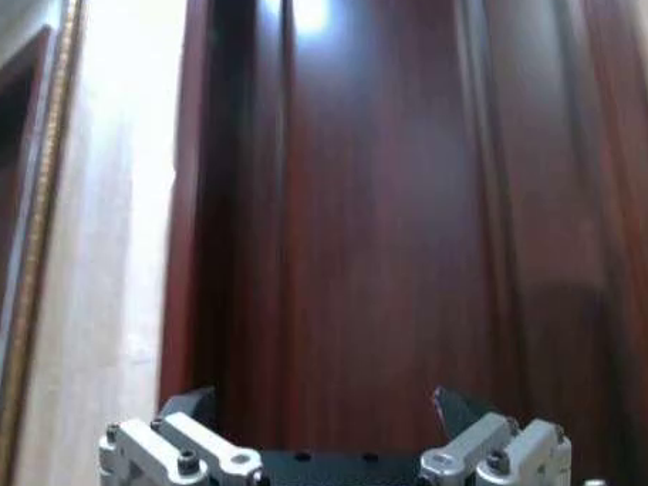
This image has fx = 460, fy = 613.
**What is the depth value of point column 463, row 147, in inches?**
29.1in, roughly.

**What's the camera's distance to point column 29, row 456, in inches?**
Around 38.4in.

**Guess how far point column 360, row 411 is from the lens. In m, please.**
I'd say 0.727m.

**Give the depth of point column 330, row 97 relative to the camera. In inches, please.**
Point column 330, row 97 sits about 35.5in away.

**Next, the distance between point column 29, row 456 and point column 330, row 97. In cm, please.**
It comes to 87.0cm.

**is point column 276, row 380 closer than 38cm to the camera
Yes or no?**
No

